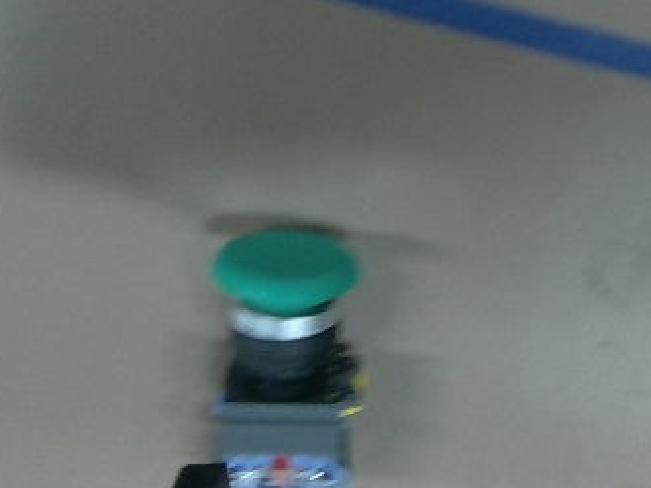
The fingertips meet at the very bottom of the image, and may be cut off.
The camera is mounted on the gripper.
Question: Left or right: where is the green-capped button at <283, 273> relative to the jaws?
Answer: left

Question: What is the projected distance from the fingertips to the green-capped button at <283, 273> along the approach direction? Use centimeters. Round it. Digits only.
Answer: 7

